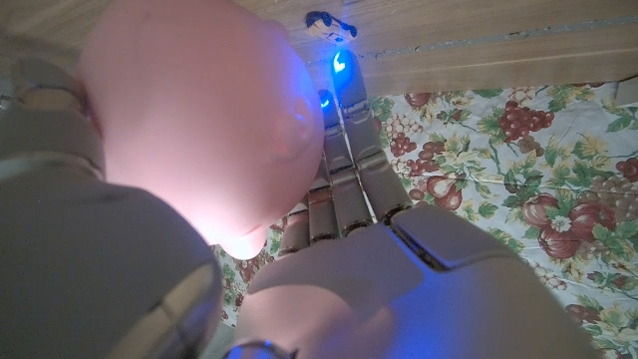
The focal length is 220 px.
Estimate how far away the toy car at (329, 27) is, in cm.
27.2
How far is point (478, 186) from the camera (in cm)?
52.4
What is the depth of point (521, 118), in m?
0.486
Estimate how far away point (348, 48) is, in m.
0.338
